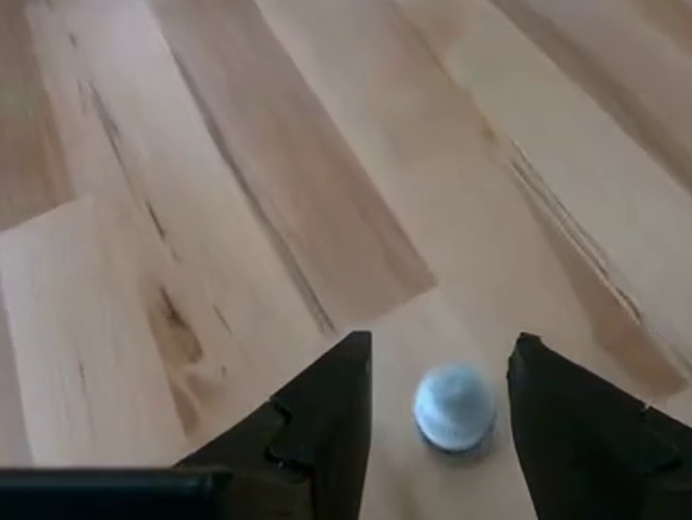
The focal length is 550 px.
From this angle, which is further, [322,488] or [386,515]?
[386,515]

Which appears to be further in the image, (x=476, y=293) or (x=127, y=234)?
(x=127, y=234)

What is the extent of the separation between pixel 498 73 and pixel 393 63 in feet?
0.142

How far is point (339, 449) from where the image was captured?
7.0cm

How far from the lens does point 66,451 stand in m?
0.169

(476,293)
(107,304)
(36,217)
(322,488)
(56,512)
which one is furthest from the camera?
(36,217)

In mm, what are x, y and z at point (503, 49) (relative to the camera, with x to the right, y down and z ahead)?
(64, -86, 219)

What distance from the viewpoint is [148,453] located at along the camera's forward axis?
164mm

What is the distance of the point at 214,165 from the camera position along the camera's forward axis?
215mm

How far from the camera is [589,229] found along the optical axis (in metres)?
0.174

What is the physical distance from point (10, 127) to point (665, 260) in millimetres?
261

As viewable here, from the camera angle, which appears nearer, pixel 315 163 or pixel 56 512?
pixel 56 512

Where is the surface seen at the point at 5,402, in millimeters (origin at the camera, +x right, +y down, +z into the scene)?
(-106, 45, 181)

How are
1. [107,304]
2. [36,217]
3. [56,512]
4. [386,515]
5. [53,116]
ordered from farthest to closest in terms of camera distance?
1. [53,116]
2. [36,217]
3. [107,304]
4. [386,515]
5. [56,512]

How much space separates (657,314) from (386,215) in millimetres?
92

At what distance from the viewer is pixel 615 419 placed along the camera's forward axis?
0.223 feet

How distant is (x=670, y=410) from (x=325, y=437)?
122 millimetres

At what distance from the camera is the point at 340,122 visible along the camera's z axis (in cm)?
21.4

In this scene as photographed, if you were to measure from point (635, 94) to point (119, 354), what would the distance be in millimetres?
204

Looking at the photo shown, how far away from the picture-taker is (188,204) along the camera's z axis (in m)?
0.208

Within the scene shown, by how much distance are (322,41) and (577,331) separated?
0.162m

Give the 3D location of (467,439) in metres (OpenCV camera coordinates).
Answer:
(0.028, 0.041, 0.122)

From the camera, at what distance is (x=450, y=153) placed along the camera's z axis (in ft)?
0.649
